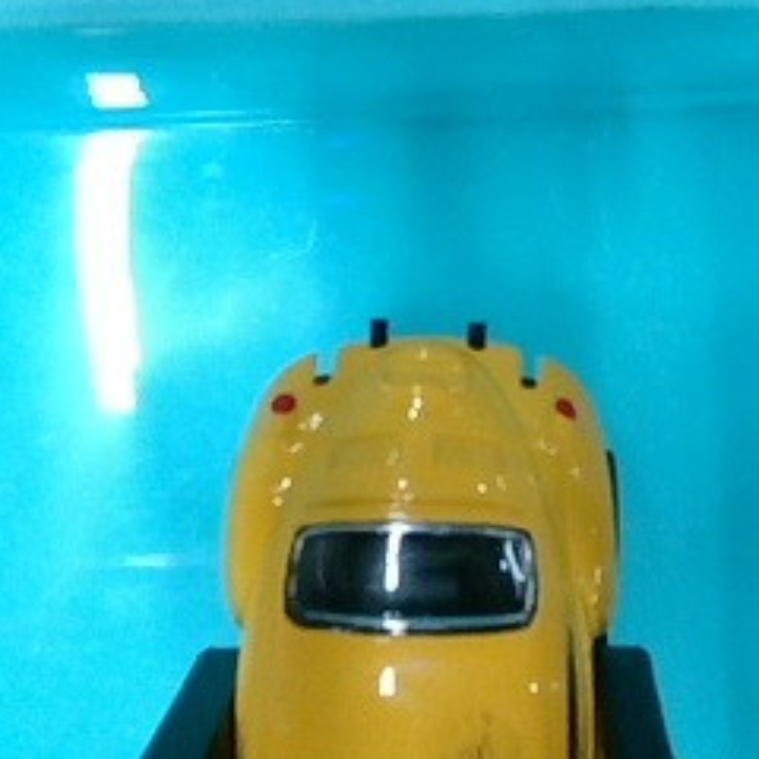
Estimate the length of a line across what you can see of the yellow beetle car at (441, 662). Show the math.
Physical size: about 4.0 cm
Edge pixels: (238, 662), (592, 662)
Size in the image = 592 - 238 = 354 px
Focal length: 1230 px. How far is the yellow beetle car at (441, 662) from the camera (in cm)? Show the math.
Depth = focal length * physical size / size in the image = 1230 * 4.0 / 354 = 13.9 cm
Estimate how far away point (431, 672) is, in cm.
12.9
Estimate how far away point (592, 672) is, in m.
0.152
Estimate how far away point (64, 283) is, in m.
0.219
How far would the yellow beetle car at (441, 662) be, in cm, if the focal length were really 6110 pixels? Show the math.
Depth = focal length * physical size / size in the image = 6110 * 4.0 / 354 = 69.0 cm
